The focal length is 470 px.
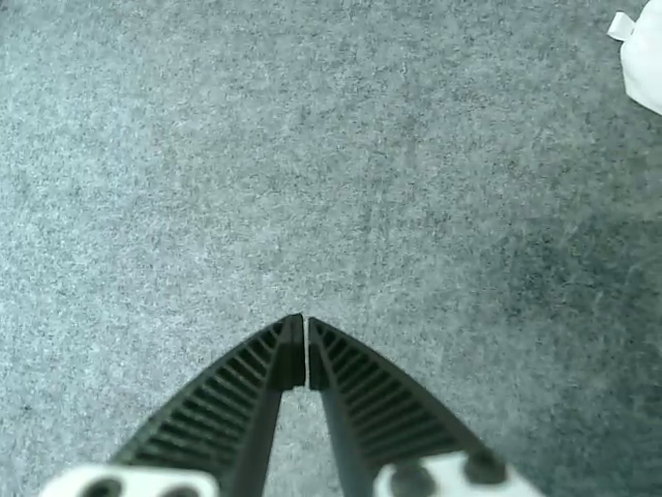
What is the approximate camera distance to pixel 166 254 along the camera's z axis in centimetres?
31.8

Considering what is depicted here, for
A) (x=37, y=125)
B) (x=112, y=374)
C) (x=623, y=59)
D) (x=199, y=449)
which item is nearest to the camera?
(x=199, y=449)

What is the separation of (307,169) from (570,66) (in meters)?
0.167

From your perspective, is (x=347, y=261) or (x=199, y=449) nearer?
(x=199, y=449)

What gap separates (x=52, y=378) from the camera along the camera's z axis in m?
0.321

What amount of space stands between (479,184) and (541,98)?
0.203 feet

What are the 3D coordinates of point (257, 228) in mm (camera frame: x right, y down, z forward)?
(-47, -14, 304)

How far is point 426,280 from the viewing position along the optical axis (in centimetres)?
26.9

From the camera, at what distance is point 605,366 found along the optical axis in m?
0.238

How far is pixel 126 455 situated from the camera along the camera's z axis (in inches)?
3.17

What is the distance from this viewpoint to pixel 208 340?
0.297m

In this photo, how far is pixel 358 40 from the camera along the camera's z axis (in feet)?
1.027

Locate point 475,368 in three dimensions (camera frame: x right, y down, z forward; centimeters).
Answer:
(7.9, 6.4, 25.3)

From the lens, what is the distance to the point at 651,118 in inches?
10.08

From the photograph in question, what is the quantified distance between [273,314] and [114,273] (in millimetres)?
123

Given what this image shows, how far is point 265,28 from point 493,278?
0.768ft

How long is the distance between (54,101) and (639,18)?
1.343ft

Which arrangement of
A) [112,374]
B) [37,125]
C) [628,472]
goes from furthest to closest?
[37,125] → [112,374] → [628,472]

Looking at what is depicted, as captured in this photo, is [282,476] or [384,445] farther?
[282,476]

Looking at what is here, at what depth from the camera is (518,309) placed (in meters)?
0.254

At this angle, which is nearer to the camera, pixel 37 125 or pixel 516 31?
pixel 516 31

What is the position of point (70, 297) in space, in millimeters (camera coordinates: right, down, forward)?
(-182, 34, 331)

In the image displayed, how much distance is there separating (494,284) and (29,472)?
323 millimetres
